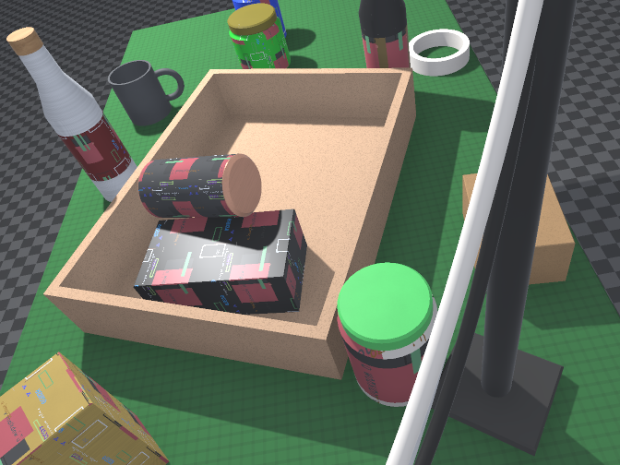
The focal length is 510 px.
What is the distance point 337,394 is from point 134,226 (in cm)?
32.3

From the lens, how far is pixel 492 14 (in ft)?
7.662

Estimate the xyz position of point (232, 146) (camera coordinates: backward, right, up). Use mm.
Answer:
(-748, -112, 125)

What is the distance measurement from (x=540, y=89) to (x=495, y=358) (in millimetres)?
231

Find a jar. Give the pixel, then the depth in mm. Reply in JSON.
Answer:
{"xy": [386, 328], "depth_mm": 370}

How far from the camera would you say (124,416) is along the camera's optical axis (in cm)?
43.7

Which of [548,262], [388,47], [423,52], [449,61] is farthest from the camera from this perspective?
[423,52]

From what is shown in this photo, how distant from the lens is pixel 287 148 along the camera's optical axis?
2.355ft

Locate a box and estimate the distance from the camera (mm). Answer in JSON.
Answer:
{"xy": [227, 263], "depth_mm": 514}

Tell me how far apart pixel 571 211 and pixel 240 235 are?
1.293 m

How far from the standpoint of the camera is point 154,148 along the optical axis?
658mm

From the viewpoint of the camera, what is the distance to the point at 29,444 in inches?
14.11

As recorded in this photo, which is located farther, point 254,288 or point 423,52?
point 423,52

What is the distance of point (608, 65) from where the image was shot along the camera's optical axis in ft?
6.276

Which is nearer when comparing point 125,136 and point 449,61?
point 449,61

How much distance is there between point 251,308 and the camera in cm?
53.4

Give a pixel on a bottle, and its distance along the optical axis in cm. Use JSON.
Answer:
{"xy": [75, 116], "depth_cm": 62.5}

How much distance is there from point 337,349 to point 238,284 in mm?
118

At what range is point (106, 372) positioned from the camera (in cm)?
54.1

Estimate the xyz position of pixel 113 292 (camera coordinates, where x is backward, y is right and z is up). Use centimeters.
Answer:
(-60.4, -22.5, -7.0)
